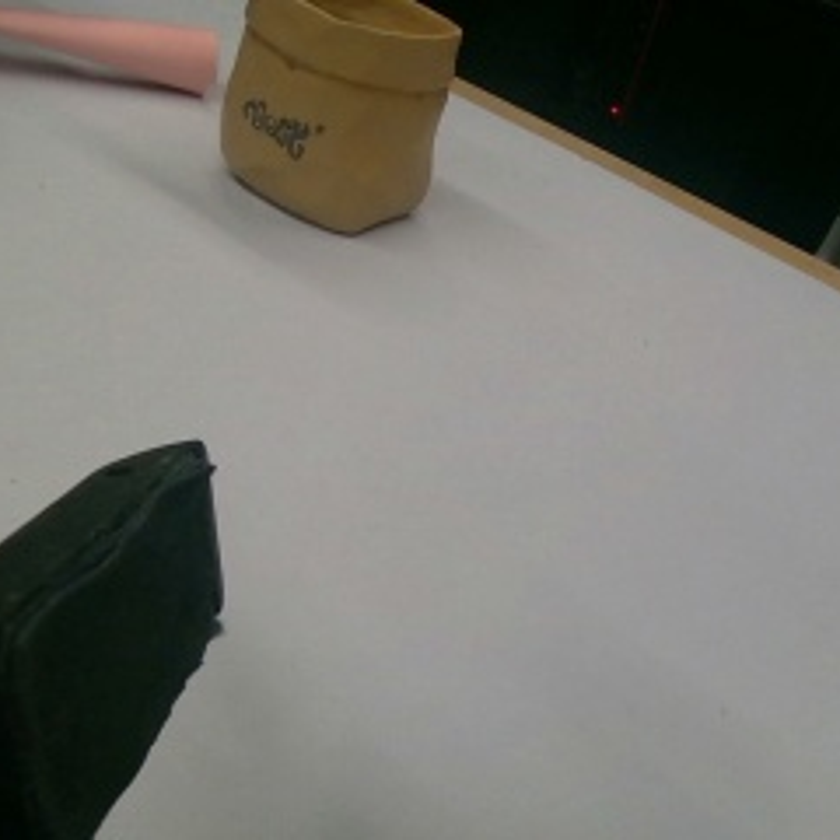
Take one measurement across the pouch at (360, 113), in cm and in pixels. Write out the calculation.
Physical size ≈ 7.8 cm
Opposite edges: (230, 84), (435, 130)
Apparent size = √((435 - 230)² + (130 - 84)²) = 210 px
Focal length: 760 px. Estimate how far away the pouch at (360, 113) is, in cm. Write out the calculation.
Distance = focal length · physical size / apparent size = 760 · 7.8 / 210 = 28.2 cm
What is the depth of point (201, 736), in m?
0.136
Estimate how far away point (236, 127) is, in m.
0.293
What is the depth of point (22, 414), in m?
0.183
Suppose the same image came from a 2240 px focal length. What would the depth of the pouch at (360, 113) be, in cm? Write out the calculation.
Distance = focal length · physical size / apparent size = 2240 · 7.8 / 210 = 83.2 cm
